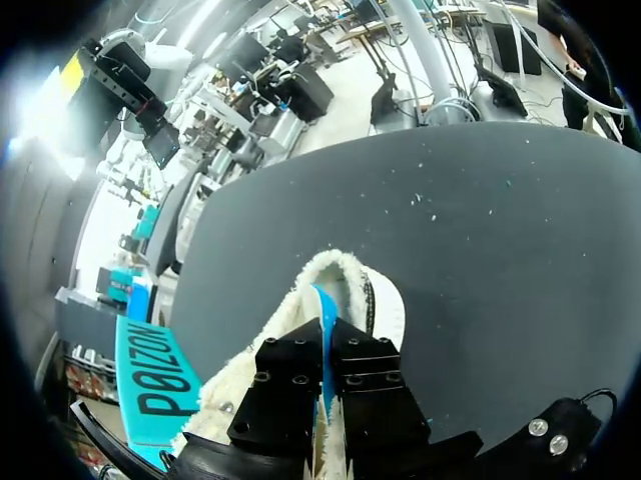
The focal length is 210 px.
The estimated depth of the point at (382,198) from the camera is 0.6 ft.
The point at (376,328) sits 0.4 ft from the camera.
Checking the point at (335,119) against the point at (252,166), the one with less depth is the point at (335,119).
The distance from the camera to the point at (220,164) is 8.7 ft.
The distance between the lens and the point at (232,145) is 6.6 ft.
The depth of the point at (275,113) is 5.7 ft.
